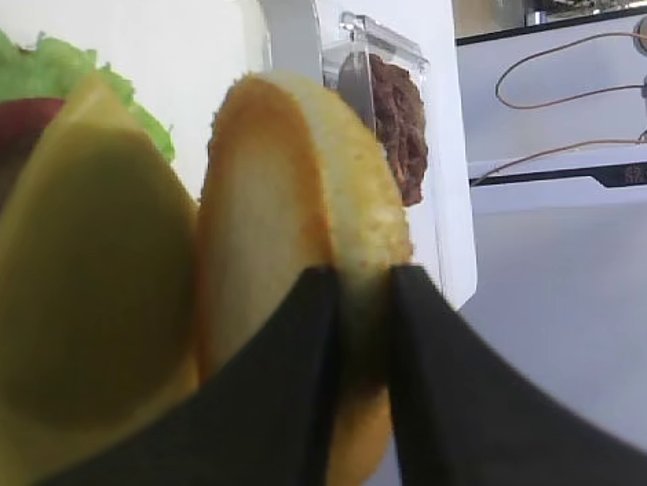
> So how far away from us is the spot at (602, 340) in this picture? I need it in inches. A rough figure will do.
62 inches.
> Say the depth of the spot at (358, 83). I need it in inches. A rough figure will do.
13 inches.
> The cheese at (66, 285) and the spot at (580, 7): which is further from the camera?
The spot at (580, 7).
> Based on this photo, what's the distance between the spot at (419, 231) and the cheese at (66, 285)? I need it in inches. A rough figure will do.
12 inches.
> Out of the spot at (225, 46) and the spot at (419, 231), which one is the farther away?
The spot at (419, 231).
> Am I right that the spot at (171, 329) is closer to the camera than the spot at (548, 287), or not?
Yes.
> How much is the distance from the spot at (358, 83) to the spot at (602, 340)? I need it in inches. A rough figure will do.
57 inches.
